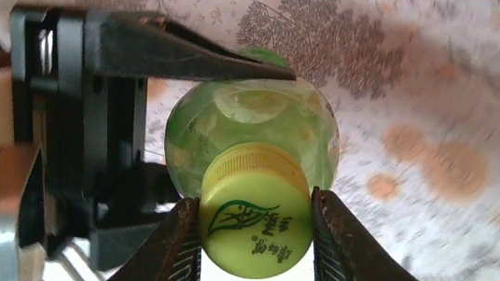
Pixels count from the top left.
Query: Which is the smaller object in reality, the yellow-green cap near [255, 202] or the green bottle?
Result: yellow-green cap
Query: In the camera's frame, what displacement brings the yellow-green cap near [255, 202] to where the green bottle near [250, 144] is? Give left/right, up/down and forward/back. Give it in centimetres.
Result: left by 0.1, up by 1.2, forward by 1.3
